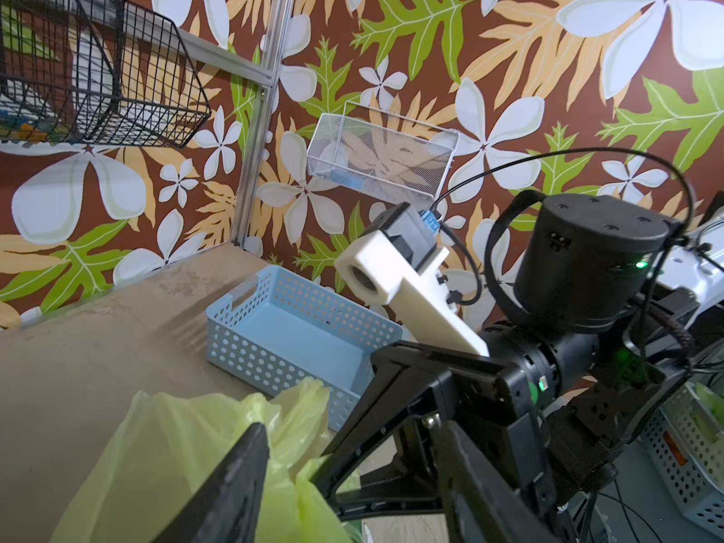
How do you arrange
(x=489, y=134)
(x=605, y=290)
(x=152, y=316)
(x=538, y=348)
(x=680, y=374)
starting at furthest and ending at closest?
1. (x=489, y=134)
2. (x=152, y=316)
3. (x=680, y=374)
4. (x=538, y=348)
5. (x=605, y=290)

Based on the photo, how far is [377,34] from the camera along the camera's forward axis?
2.042 ft

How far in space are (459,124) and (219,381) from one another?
624mm

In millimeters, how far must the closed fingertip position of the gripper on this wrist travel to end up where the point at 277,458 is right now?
88

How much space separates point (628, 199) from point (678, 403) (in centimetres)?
40.7

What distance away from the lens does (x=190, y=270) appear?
0.632 meters

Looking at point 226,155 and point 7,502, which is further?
point 226,155

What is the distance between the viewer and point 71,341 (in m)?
0.405

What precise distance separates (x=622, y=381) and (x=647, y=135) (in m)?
0.561

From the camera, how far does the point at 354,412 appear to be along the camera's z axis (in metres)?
0.165

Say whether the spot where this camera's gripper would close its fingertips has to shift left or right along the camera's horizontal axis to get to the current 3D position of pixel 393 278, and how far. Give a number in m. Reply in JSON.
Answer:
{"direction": "right", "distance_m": 0.018}

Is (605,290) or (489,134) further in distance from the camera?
(489,134)

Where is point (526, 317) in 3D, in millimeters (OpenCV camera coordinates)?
(105, 27, 198)

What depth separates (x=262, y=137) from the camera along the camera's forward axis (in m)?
0.750

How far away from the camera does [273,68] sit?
68.5 centimetres

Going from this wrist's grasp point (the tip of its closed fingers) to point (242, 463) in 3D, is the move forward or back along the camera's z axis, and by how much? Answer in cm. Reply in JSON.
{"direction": "back", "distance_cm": 2.1}

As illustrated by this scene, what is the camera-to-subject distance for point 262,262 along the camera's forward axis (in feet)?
2.540

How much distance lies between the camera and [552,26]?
0.542 m

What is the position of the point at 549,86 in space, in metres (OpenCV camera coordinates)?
(0.345, -0.321, 0.569)

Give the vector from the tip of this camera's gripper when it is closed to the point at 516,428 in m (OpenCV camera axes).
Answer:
(0.070, 0.015, 0.040)

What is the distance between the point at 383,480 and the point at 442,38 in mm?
696

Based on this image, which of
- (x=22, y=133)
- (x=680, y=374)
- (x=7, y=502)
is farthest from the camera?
(x=7, y=502)

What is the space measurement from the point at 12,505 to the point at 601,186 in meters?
0.908

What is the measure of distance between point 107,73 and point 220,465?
0.523 m

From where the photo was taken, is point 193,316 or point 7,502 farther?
point 193,316

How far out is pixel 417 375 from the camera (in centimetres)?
16.0

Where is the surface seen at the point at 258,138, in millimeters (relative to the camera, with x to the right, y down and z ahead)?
(-258, -310, 744)
